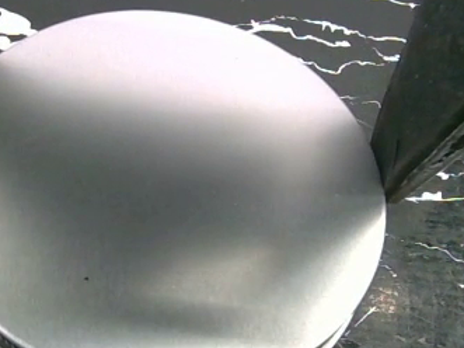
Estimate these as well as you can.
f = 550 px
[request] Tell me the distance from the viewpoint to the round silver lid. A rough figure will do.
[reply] approximately 9 centimetres
